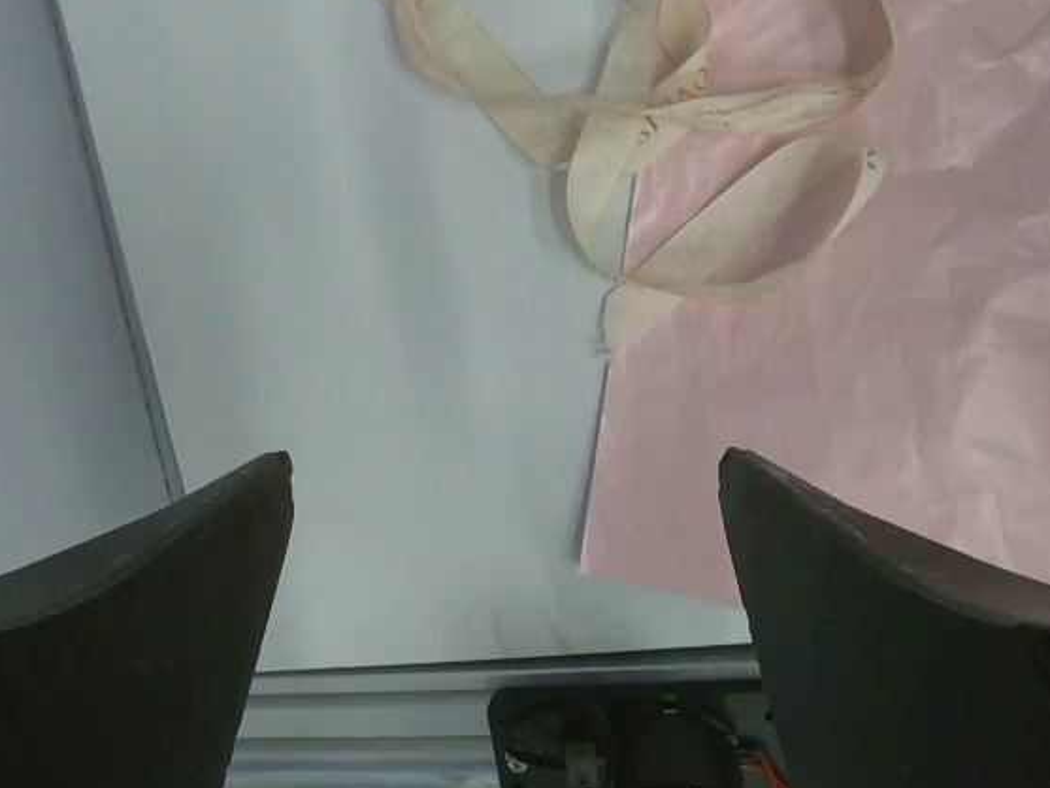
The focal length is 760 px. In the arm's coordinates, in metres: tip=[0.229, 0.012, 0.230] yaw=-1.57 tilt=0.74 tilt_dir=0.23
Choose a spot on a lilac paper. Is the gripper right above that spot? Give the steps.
Lilac paper: pixel (926, 381)
Going straight down, the gripper lands at: (565, 326)
Gap right in the picture ≈ 0.160 m
Gap up in the picture ≈ -0.022 m
Picture right, in the arm's axes = (cos(yaw), sin(yaw)) = (cos(-1.57), sin(-1.57)) = (0.001, -1.000)
Picture up, in the arm's axes = (-sin(yaw), cos(yaw)) = (1.000, 0.001)
Move = gap right × picture right + gap up × picture up = 0.160 × (0.001, -1.000) + (-0.022) × (1.000, 0.001) = (-0.022, -0.160) m
Goal = tip + move = (0.229, 0.012) + (-0.022, -0.160) = (0.207, -0.148) m
Distance to move = √((-0.022)² + (-0.160)²) = 0.162 m
Lined up (within 0.02 m)? 0.162 ≥ 0.02, so no
